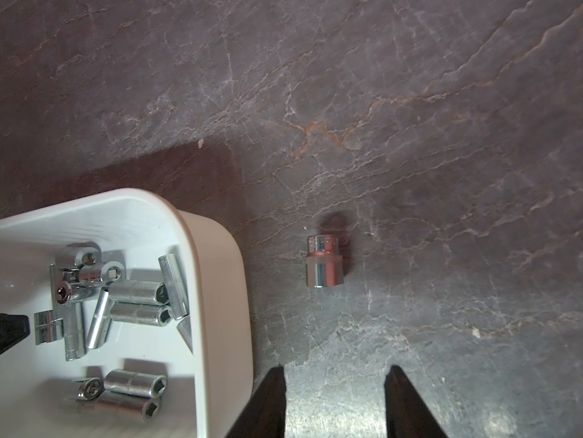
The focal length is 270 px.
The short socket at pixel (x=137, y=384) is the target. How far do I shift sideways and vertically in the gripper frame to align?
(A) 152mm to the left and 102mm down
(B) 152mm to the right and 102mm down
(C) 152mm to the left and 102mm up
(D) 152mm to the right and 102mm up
A
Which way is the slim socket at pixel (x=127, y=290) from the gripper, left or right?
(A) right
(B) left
B
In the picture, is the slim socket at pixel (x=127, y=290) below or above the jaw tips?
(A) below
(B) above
B
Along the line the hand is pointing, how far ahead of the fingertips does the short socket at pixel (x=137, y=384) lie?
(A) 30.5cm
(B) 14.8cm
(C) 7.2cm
C
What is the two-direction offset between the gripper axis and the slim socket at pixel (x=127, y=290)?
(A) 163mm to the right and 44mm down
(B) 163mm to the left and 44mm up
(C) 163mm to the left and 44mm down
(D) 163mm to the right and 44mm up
C
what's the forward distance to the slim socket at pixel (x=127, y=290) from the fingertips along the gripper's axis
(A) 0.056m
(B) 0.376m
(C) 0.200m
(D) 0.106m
D
